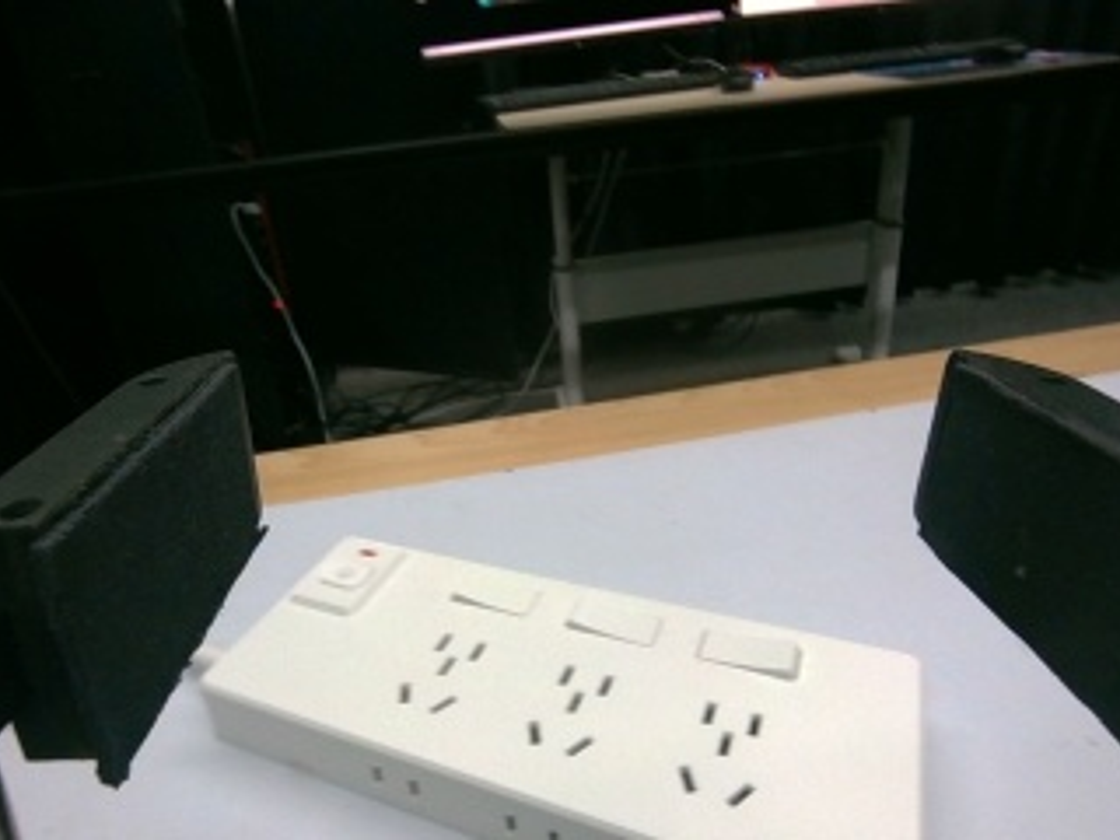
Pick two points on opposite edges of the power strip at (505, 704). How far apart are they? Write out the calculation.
Real size ≈ 21.3 cm
Opposite edges: (232, 647), (917, 792)
Apparent size = √((917 - 232)² + (792 - 647)²) = 700 px
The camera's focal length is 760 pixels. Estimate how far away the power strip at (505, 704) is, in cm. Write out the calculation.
Distance from the camera = focal length × real size / apparent size = 760 × 21.3 / 700 = 23.1 cm
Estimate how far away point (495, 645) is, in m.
0.252
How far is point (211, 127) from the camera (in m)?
1.914
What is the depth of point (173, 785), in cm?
24.3
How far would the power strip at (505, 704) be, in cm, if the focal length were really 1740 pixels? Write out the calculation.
Distance from the camera = focal length × real size / apparent size = 1740 × 21.3 / 700 = 52.9 cm
